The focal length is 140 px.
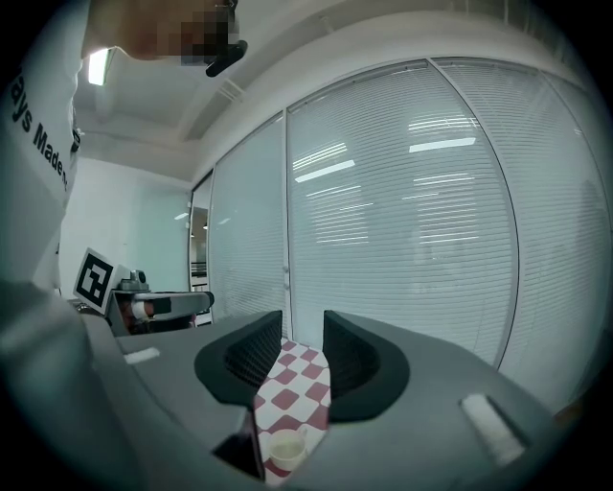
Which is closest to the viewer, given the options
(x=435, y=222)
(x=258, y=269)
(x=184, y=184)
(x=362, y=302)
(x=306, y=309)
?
(x=435, y=222)

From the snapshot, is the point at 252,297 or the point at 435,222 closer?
the point at 435,222

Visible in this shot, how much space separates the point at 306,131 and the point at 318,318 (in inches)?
46.23

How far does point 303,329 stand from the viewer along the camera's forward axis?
2.580ft

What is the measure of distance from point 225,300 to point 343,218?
1334mm

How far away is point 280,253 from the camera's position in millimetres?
894

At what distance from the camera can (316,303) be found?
0.750 m

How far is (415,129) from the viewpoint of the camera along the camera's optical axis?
1.654 feet

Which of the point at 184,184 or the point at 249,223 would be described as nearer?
the point at 249,223

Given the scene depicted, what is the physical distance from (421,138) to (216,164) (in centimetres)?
212.2

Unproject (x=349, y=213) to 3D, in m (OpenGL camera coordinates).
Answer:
(0.217, 0.144, -0.685)

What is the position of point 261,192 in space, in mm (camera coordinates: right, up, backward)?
(-318, 376, -1026)

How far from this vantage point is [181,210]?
2.118 meters

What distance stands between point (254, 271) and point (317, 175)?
0.786m

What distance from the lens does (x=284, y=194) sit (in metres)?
0.887

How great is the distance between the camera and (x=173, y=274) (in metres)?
1.969

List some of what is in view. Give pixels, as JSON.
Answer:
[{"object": "cup", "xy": [285, 447]}]

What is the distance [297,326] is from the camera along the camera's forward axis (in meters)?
0.807
